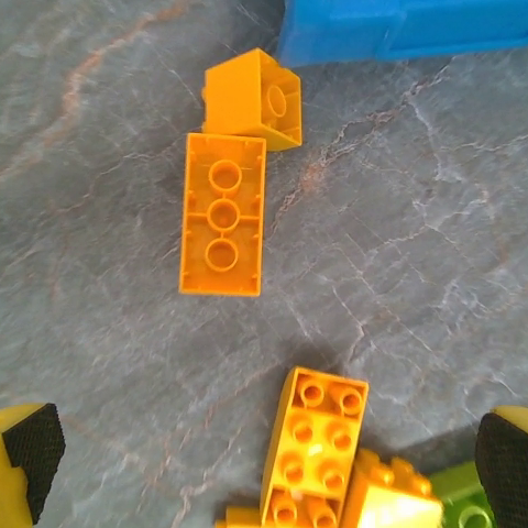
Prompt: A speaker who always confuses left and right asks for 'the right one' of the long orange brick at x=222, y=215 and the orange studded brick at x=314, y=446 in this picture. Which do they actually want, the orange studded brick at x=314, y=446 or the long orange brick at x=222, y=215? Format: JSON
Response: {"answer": "the long orange brick"}

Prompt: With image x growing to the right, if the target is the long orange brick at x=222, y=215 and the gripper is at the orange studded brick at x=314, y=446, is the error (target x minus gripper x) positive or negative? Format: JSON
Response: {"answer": "negative"}

